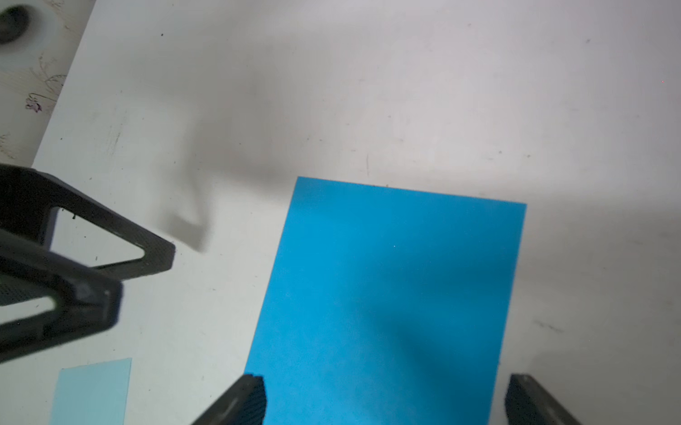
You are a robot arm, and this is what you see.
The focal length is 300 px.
is the point at [248, 223] behind the point at [624, 66] depth-wise
True or false?
True

What's the depth of the point at [638, 57] in this frame (cm)? Tell me briefly.
9.1 cm.

How much distance separates the camera from the point at [612, 118] (cm)? Answer in a sentence.
It's about 9.1 cm away.

Camera distance of the point at [24, 115] (cm)? Answer in a sentence.
Its depth is about 56.4 cm.

Find the distance between the point at [393, 25] and the camera. Measure in cm. Tell me briefly.
15.9 cm or so.

please estimate depth for the point at [185, 382]
Measure in cm. Tell me briefly.
Looks like 19.1 cm.

I need the actual distance from the point at [638, 57] to the point at [612, 118], not the on-screen one. Measure in cm. Tell me briefly.
About 2.1 cm apart.

